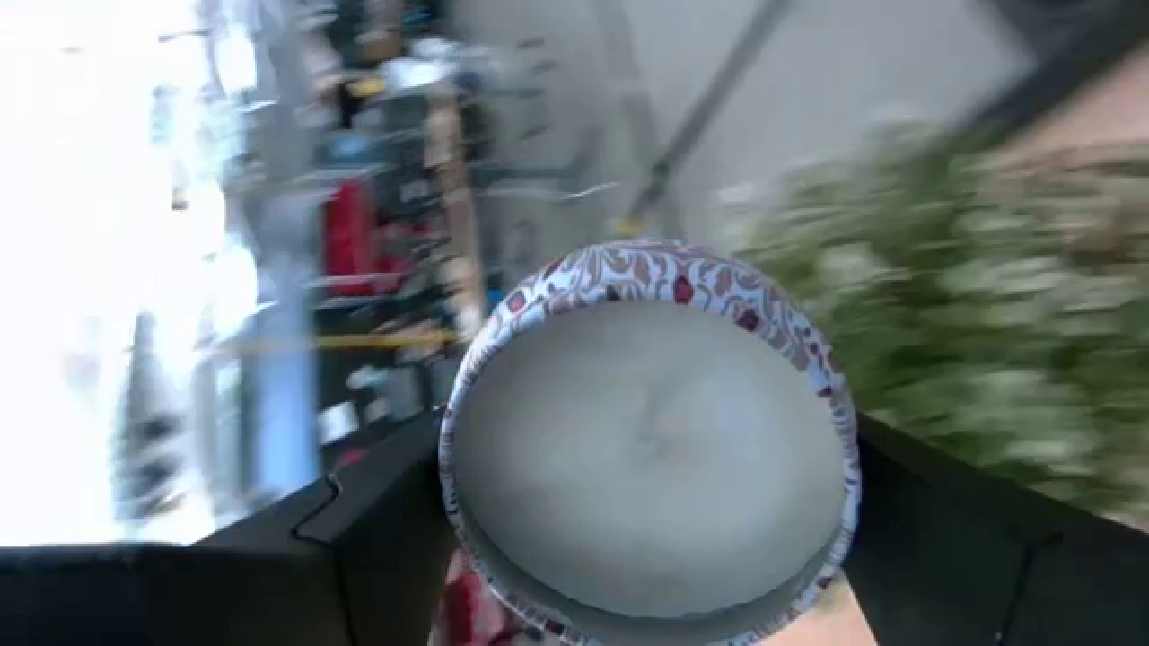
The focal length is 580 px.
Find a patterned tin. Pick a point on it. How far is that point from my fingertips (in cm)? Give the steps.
Where the fingertips would meet: pixel (632, 425), depth ≈ 10.9 cm
Patterned tin: pixel (647, 440), depth ≈ 9.3 cm
Ahead = object depth − fingertip depth = 9.3 − 10.9 = -1.6 cm
Right of the fingertips ≈ 0.1 cm
Down from the fingertips ≈ 0.0 cm
Total distance = √(ahead² + right² + down²) = √((-1.6)² + 0.1² + 0.0²) = 1.6 cm
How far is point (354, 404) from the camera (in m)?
2.97
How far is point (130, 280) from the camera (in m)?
2.75
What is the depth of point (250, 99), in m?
2.97
